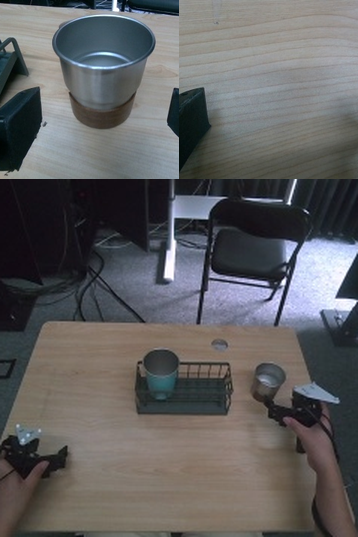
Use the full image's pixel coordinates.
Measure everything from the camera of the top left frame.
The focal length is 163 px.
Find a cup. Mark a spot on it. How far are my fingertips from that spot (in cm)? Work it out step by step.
Where the fingertips would meet: at (101, 98), depth ≈ 11.2 cm
Cup: at (103, 75), depth ≈ 10.8 cm
Ahead = object depth - fingertip depth = 10.8 - 11.2 = -0.4 cm
Right of the fingertips ≈ 0.1 cm
Down from the fingertips ≈ -1.6 cm
Total distance = √(ahead² + right² + down²) = √((-0.4)² + 0.1² + (-1.6)²) = 1.7 cm
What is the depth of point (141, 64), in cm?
11.2
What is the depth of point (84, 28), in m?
0.16
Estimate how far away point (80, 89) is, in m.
0.13
